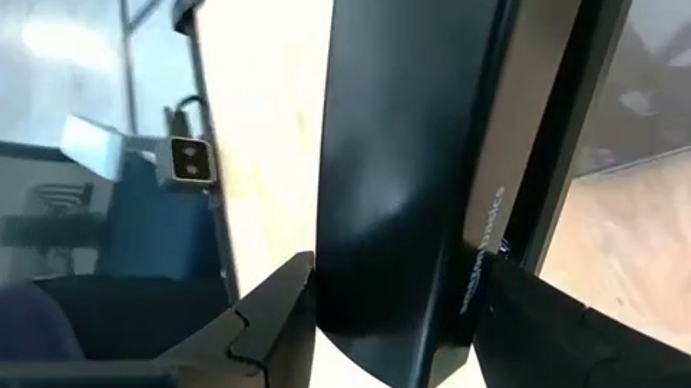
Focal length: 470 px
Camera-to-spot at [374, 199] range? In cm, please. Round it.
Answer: around 8 cm
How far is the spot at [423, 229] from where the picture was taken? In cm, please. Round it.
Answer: around 8 cm
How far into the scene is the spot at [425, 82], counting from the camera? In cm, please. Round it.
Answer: around 7 cm
